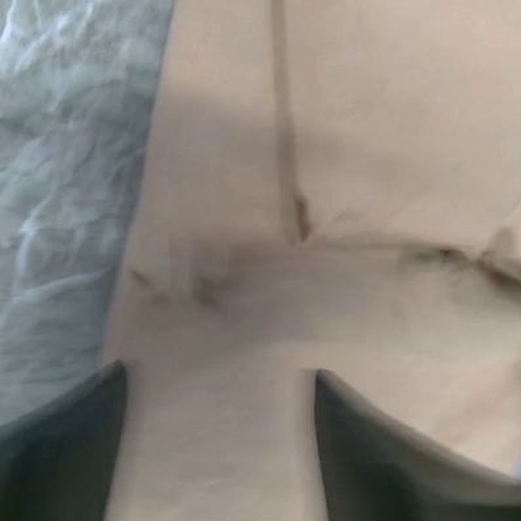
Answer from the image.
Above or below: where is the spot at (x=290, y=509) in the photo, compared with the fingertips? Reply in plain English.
In the photo, the spot at (x=290, y=509) is below the fingertips.
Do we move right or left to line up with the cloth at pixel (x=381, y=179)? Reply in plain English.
To line up with the cloth at pixel (x=381, y=179), the gripper must shift right.
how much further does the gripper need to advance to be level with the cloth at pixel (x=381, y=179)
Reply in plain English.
The remaining forward travel before the fingers are even with the cloth at pixel (x=381, y=179) is 0.093 m.
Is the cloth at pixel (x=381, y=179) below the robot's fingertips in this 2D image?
No.
